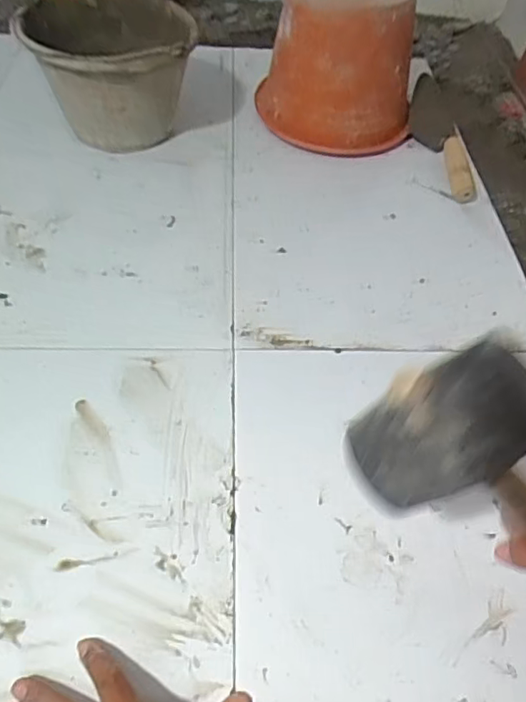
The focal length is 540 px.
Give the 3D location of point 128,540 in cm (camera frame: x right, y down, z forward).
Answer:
(-12.2, 17.2, 48.5)

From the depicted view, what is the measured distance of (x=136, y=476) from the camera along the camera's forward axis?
0.525 m

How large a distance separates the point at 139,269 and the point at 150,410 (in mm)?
228

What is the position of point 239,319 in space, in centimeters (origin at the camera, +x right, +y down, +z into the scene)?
(-2.9, -3.7, 67.0)

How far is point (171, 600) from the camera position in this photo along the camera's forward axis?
0.452 metres

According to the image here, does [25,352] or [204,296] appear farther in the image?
[204,296]

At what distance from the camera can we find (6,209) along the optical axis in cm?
80.2

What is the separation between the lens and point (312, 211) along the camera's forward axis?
0.827m

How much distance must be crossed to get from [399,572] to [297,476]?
13.0 centimetres

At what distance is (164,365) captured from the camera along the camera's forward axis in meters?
0.622

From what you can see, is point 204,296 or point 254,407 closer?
point 254,407

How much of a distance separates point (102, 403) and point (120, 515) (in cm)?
13.1

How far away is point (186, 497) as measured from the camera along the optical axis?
51.4 cm

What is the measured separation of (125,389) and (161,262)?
214mm

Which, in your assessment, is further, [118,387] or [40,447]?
[118,387]

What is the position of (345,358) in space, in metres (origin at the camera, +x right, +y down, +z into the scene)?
(0.099, 0.010, 0.646)

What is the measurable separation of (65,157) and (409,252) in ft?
1.772

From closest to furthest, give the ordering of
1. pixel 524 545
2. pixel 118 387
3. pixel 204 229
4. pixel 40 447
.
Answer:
1. pixel 524 545
2. pixel 40 447
3. pixel 118 387
4. pixel 204 229

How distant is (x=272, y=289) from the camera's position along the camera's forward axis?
71.0 cm

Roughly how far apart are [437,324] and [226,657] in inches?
18.09

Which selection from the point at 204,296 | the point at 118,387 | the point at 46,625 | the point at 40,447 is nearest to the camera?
the point at 46,625

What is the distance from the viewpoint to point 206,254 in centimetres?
75.6

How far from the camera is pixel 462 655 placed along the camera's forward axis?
433 millimetres
